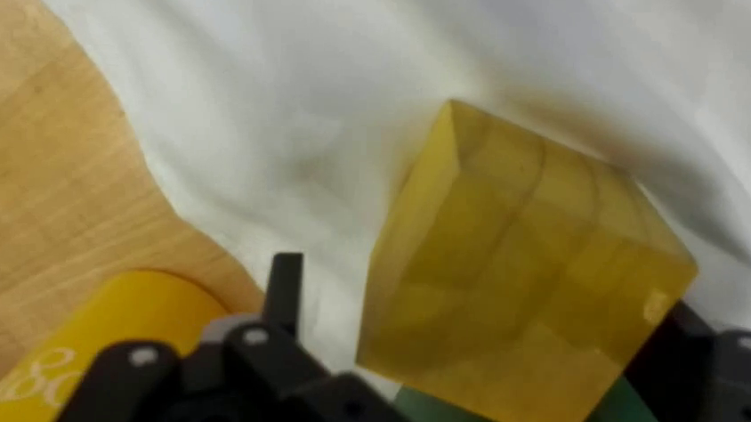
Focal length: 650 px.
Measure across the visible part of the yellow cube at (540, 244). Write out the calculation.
Physical size ≈ 6.4 cm
Edge pixels: (468, 410), (580, 154)
Size in pixels = √((580 − 468)² + (410 − 154)²) = 279 px
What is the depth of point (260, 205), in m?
0.191
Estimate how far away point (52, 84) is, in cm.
19.1
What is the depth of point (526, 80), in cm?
15.4
